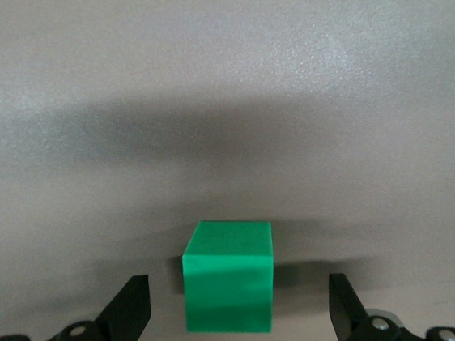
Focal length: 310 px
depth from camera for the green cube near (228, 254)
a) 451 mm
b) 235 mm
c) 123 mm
c
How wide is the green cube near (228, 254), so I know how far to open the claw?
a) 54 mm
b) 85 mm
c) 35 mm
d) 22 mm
c
